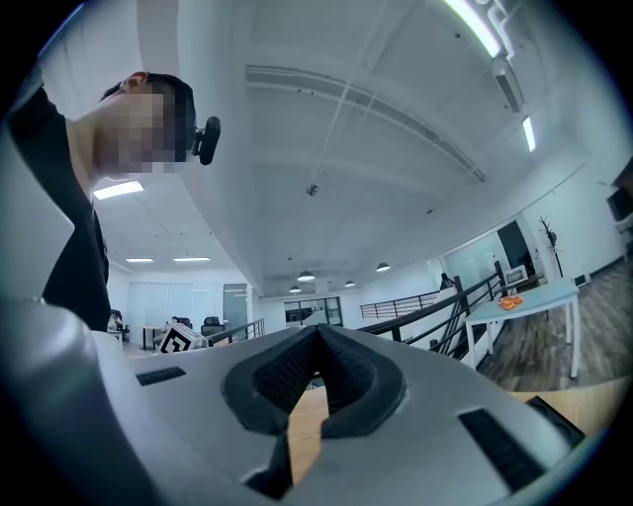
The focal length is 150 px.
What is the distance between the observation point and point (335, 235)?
15.876 feet

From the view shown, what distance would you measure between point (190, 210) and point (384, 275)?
319.59 inches

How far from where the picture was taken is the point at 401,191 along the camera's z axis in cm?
326.2

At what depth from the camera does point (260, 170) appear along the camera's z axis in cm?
237.1

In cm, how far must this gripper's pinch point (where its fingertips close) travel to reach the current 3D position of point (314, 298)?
789.0

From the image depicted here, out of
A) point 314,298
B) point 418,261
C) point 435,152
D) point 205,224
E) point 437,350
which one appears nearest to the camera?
point 435,152

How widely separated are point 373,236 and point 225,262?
18.273ft

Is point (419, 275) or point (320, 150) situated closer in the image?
point (320, 150)

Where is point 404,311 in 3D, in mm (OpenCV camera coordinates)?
(3758, 2644, 5769)

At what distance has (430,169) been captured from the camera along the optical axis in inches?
102.55

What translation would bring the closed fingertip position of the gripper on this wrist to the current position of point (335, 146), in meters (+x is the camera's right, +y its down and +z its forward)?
(0.297, -1.769, 2.043)

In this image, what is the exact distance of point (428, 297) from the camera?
488.0cm

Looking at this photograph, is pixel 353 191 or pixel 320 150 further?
pixel 353 191

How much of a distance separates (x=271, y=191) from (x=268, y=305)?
598.4 cm

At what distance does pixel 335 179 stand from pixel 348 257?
4201 mm

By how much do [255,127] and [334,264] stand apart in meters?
5.96

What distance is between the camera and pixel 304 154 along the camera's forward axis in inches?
87.91

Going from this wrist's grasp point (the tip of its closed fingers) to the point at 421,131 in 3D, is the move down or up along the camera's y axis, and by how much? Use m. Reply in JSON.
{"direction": "up", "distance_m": 2.040}

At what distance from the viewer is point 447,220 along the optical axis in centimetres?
396.5

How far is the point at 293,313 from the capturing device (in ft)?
23.64

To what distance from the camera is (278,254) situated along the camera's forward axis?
209.90 inches

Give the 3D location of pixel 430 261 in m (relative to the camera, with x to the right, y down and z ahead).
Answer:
(4.454, 0.393, 5.104)

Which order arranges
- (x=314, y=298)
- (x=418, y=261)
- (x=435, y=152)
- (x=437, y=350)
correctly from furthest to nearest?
(x=314, y=298) > (x=418, y=261) > (x=437, y=350) > (x=435, y=152)

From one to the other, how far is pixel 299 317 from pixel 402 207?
6627 mm

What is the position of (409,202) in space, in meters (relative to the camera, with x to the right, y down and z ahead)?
(2.550, -1.373, 3.669)

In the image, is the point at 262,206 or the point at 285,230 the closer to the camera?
the point at 262,206

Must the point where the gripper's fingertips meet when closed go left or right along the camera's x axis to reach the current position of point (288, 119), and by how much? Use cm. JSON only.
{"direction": "left", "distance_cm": 40.3}
